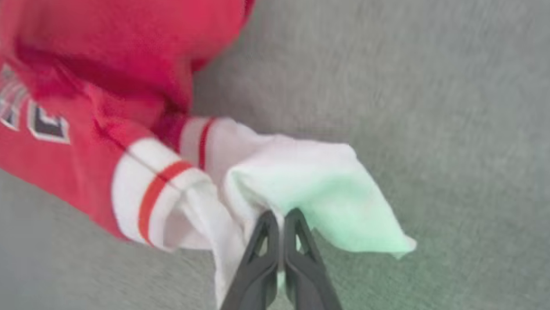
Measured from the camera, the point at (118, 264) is 0.172 m away.
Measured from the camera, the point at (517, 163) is 0.128 m away.
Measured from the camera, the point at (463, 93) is 0.140 m away.
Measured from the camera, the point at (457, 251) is 0.126 m away.
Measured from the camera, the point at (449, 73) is 0.144 m away.
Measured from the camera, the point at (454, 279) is 0.124 m away.
